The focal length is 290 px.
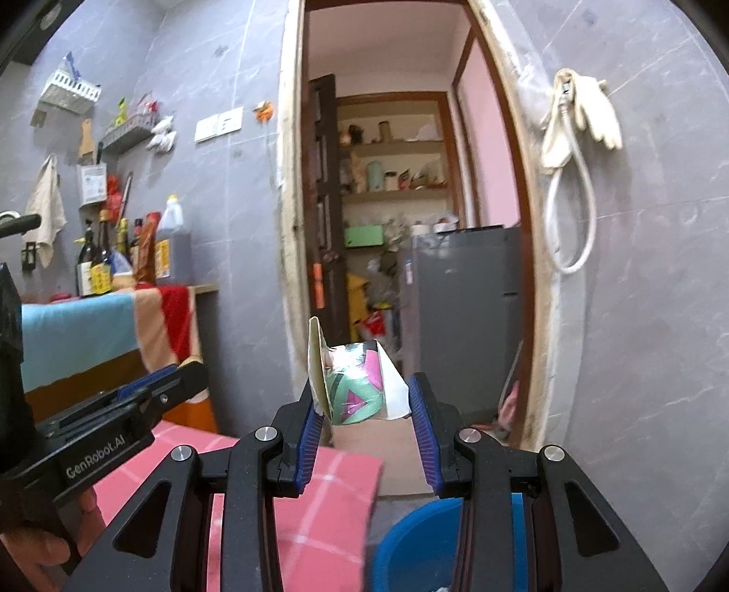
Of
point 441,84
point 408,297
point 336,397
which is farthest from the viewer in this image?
point 441,84

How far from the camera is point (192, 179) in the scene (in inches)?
26.98

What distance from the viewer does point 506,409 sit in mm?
985

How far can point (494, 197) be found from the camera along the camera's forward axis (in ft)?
4.327

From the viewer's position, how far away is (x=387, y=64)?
159.9cm

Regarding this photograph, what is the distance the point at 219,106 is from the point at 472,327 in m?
1.155

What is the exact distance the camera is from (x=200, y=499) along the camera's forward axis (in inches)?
2.13

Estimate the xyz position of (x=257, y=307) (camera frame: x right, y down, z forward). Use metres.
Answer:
(-0.275, 0.030, 0.709)

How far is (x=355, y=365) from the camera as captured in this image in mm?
118

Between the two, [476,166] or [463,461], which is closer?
[463,461]

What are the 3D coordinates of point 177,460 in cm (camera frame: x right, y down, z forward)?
(-5.2, 4.5, 5.8)

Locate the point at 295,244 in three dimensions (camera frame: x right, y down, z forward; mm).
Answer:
(-172, -130, 699)

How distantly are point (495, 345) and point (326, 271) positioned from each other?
889mm

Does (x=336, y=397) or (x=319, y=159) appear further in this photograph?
(x=319, y=159)

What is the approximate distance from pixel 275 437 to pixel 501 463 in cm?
6.3

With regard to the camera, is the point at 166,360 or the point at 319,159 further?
the point at 319,159

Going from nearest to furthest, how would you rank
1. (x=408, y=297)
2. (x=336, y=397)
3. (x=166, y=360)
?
(x=336, y=397), (x=166, y=360), (x=408, y=297)

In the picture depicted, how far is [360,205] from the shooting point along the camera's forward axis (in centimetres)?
188.6

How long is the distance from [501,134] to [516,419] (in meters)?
1.205

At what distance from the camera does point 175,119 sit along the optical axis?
0.668m

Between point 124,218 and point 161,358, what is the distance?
0.561 m

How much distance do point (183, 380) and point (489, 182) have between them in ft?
5.214

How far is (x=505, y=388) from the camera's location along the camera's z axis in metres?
1.019
